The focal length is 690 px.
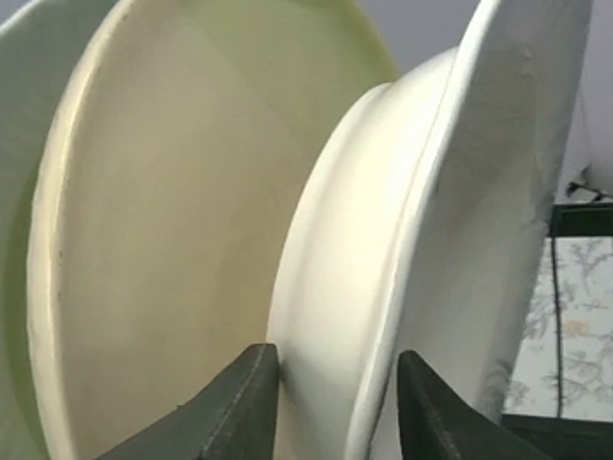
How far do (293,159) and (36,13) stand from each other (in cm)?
7.8

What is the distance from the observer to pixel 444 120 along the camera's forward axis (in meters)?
0.111

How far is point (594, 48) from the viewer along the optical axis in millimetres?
586

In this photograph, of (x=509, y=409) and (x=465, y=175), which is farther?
(x=509, y=409)

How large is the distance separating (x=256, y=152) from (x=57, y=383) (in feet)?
0.290

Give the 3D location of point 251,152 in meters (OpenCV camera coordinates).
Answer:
(-0.015, -0.021, 0.190)

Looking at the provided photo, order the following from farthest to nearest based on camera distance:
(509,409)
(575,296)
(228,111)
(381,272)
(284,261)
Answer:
1. (575,296)
2. (509,409)
3. (228,111)
4. (284,261)
5. (381,272)

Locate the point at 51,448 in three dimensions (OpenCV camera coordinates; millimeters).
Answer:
(-48, 41, 129)

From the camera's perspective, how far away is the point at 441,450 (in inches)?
3.44

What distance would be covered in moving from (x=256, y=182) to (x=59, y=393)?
0.084 meters

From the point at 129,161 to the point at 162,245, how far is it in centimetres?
2.0

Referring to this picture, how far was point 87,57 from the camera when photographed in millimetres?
144

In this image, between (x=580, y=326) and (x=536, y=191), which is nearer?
(x=536, y=191)

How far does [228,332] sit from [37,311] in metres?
0.056

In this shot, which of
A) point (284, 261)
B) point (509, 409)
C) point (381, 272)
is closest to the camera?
point (381, 272)

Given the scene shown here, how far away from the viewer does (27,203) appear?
0.183 metres

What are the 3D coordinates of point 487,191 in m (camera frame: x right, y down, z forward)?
(0.055, -0.012, 0.208)

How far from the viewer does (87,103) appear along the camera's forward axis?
138 mm

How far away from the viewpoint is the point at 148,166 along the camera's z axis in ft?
0.501

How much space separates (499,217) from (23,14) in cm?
14.7

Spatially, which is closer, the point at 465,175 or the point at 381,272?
the point at 381,272

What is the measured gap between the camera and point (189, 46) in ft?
0.554

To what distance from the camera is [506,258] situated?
0.227 meters
